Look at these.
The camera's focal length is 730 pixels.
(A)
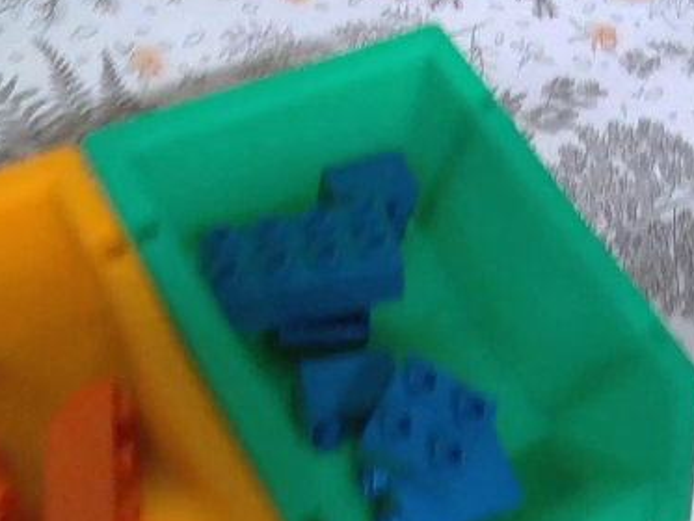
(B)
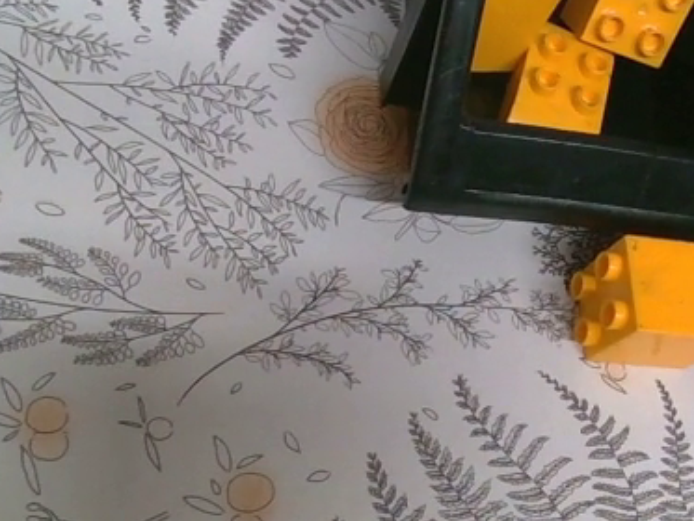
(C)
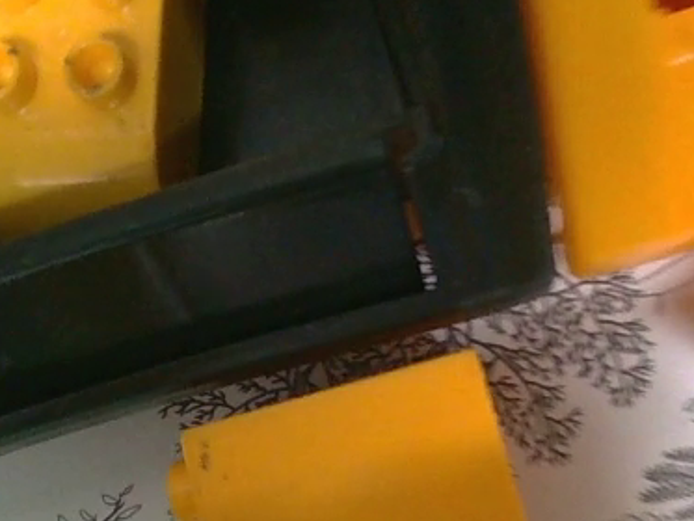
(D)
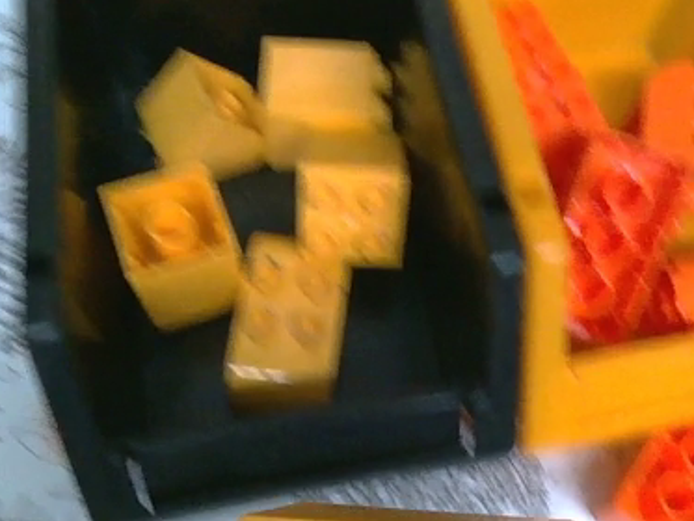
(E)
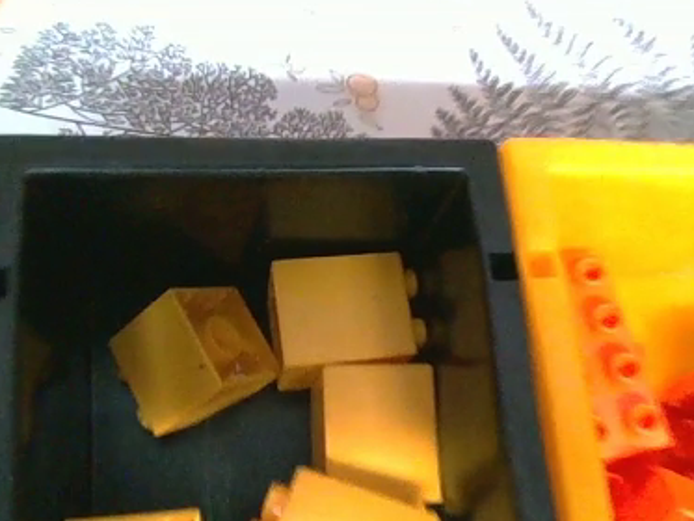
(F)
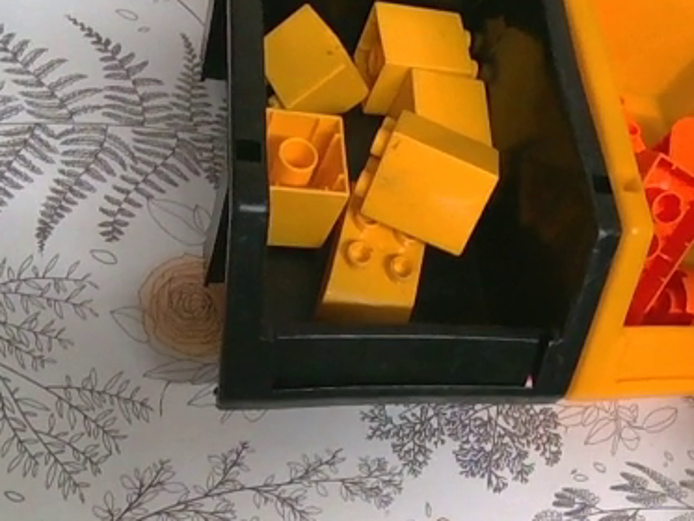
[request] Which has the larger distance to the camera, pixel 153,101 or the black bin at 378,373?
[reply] Pixel 153,101.
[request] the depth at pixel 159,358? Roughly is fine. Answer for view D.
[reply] 9 inches.
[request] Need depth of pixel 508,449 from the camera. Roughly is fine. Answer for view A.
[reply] 10 inches.
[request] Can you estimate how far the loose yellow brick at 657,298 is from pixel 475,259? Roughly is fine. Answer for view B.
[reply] 2 inches.
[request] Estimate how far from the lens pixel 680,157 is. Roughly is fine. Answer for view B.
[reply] 9 inches.
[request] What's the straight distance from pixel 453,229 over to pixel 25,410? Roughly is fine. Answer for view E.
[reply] 4 inches.
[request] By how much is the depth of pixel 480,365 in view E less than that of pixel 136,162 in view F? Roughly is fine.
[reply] 4 inches.
